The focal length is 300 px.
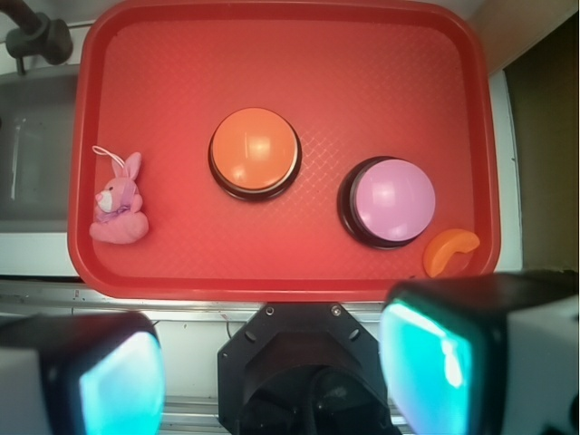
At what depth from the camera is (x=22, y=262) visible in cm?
28.1

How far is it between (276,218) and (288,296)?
2.87 inches

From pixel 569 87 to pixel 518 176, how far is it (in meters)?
0.10

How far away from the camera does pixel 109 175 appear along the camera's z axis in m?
0.28

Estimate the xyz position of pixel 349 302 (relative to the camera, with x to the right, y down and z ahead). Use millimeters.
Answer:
(68, 74, 275)

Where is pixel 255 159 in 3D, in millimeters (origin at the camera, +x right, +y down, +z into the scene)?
(-17, -52, 251)

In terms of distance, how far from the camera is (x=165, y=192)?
0.28 meters

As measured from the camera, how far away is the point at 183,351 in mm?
279

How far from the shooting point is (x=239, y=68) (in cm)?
29.2

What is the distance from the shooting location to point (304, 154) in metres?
0.29

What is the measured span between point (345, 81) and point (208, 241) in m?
0.21

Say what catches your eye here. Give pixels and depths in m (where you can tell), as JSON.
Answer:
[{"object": "whole tray", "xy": [280, 54], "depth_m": 0.294}, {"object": "black mount", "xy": [304, 362]}]

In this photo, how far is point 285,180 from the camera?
25.8 cm

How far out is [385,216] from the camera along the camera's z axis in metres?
0.25

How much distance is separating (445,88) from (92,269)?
388 mm
